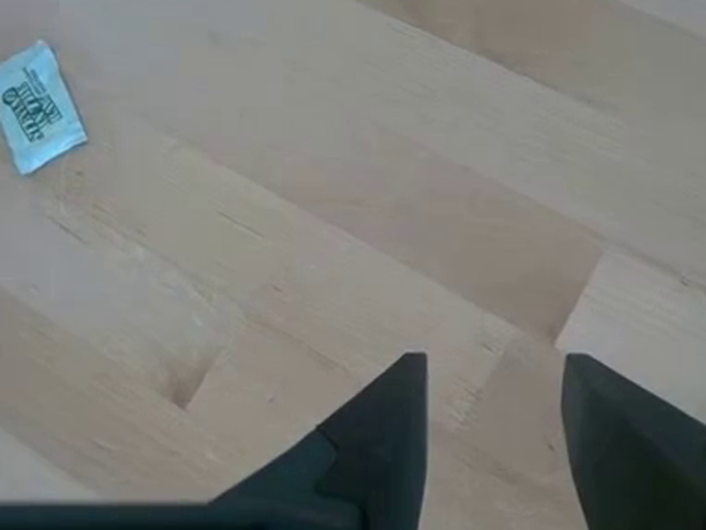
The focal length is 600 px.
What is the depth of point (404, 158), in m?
0.252
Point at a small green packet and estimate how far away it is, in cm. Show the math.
Location: (26, 86)
Opposite edges: (0, 120), (67, 93)
Apparent size = √((67 − 0)² + (120 − 93)²) = 72 px
True size ≈ 3.5 cm
Depth = focal length × true size / apparent size = 600 × 3.5 / 72 = 29.2 cm
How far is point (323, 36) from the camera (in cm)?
26.8
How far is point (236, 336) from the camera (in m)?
0.245
